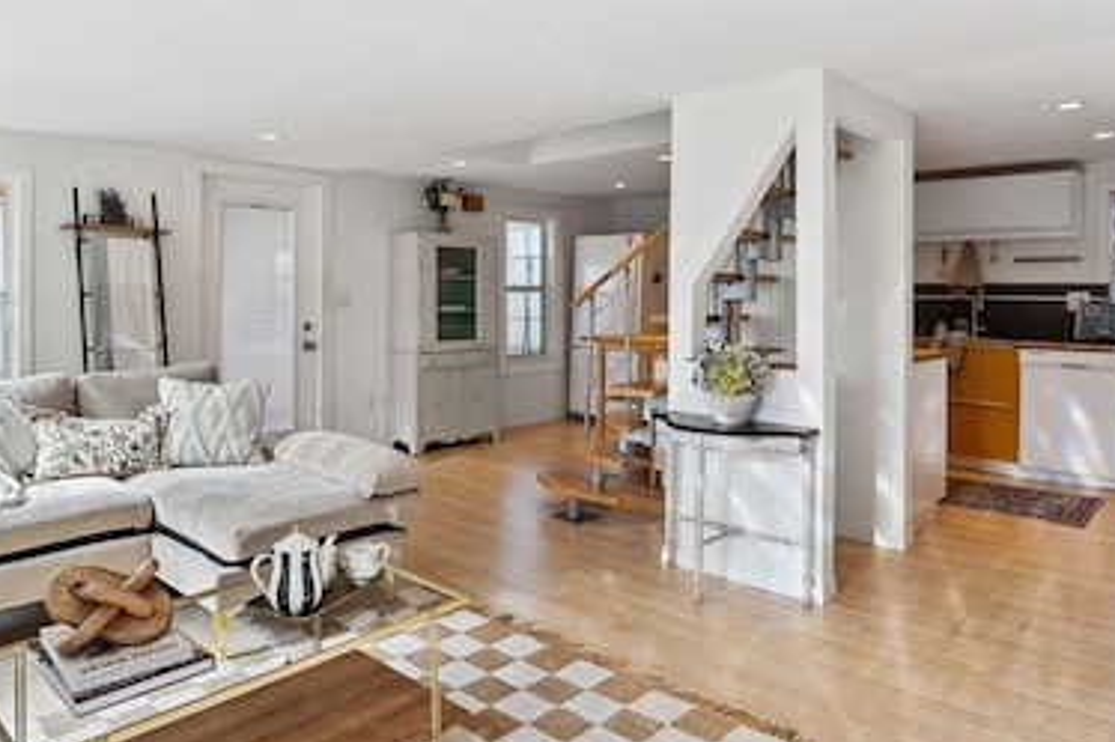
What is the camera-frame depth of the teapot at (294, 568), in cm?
227.5
